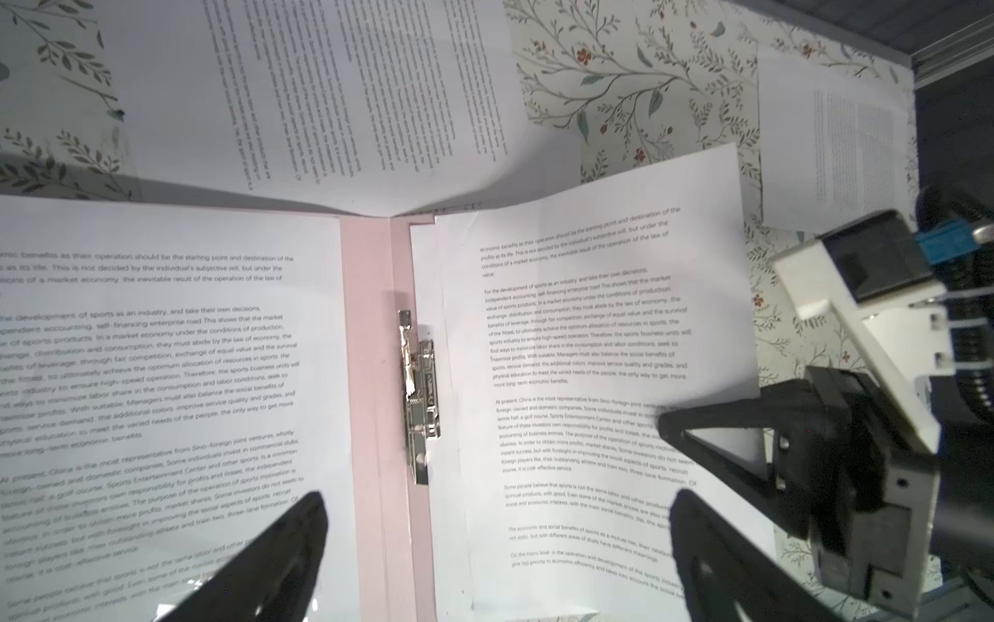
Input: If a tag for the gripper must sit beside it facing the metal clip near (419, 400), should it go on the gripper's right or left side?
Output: left
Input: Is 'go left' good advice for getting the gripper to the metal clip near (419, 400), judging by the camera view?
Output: yes
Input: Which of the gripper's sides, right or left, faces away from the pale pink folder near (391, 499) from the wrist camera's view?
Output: right
